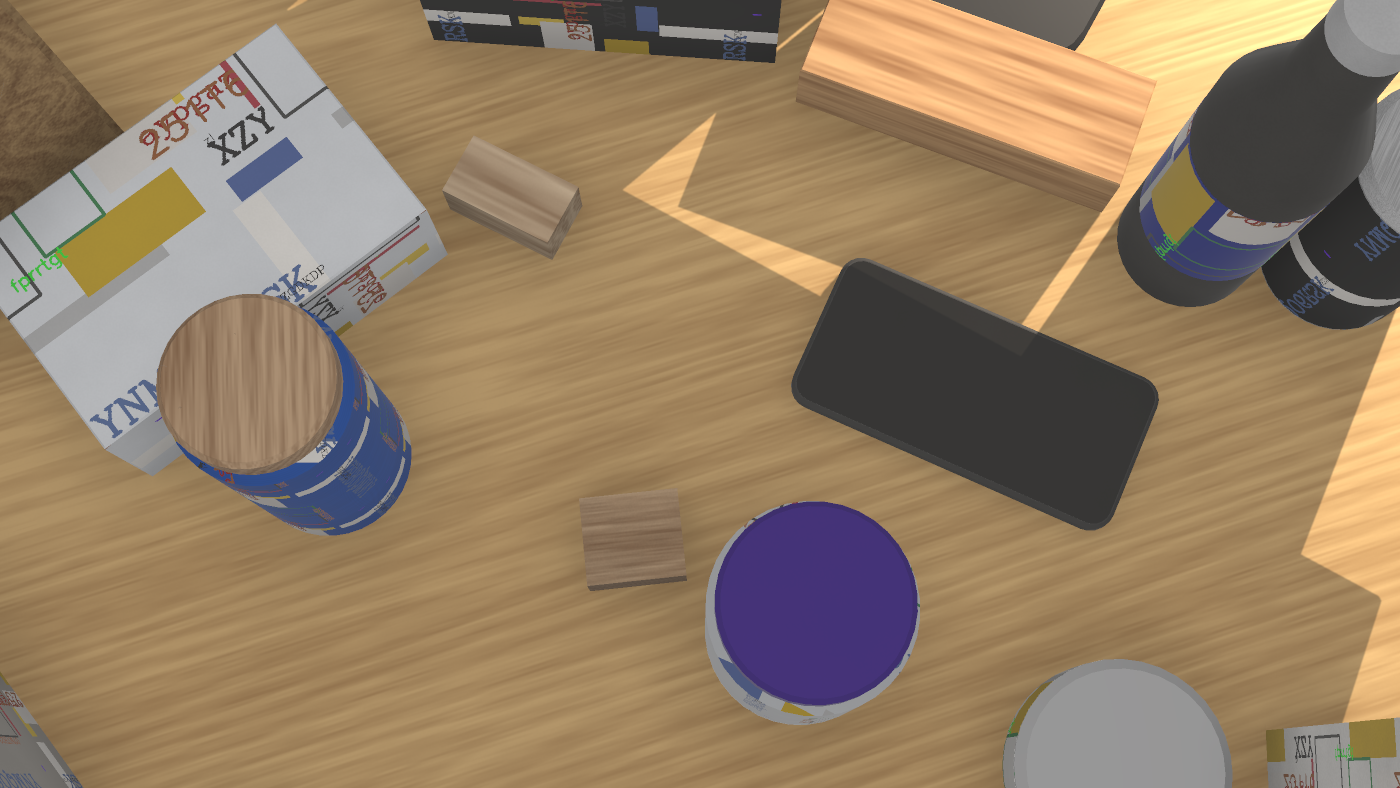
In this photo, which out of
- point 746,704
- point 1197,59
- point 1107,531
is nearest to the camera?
point 746,704

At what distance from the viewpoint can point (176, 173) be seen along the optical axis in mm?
695

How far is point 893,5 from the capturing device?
740 mm

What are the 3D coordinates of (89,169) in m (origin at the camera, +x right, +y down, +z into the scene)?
(-0.245, -0.090, 0.696)

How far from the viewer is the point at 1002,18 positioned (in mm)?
766

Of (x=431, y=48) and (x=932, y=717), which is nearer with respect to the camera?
(x=932, y=717)

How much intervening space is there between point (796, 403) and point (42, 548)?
32.2cm

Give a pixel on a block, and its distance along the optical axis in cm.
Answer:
[512,197], 73.2 cm

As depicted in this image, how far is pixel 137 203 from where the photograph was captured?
2.272 feet

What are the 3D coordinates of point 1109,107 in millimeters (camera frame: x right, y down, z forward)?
(173, -121, 730)

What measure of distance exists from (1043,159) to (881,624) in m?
0.234

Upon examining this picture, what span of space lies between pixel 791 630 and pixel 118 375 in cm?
28.5

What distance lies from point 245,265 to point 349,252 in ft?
0.136

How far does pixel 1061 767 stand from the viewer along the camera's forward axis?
0.671 meters

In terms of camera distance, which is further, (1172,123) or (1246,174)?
(1172,123)

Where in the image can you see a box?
(205, 234)

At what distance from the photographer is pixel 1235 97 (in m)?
0.606

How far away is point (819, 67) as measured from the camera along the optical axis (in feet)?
2.408

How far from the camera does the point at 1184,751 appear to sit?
672 mm
